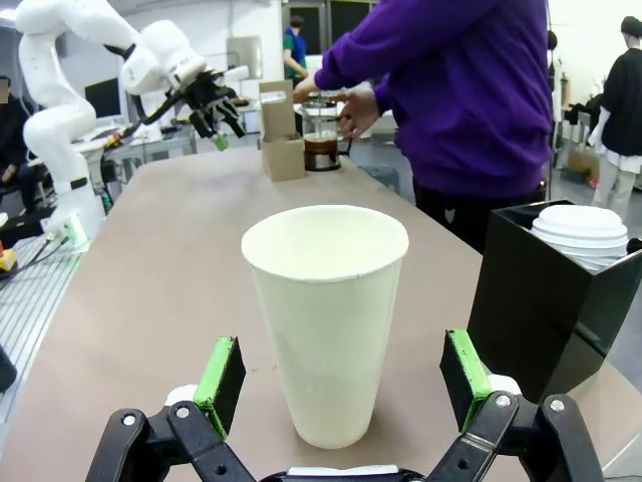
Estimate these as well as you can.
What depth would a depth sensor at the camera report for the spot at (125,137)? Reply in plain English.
Relative to the camera, the spot at (125,137) sits at a depth of 225.8 cm.
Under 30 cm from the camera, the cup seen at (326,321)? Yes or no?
yes
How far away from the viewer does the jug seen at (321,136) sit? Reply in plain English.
The jug seen at (321,136) lies at roughly 85.1 cm from the camera.
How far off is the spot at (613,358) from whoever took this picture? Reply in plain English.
The spot at (613,358) appears at a camera distance of 129.7 cm.
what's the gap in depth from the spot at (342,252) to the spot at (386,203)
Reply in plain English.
Relative to the spot at (342,252), the spot at (386,203) is further back by 43.2 cm.
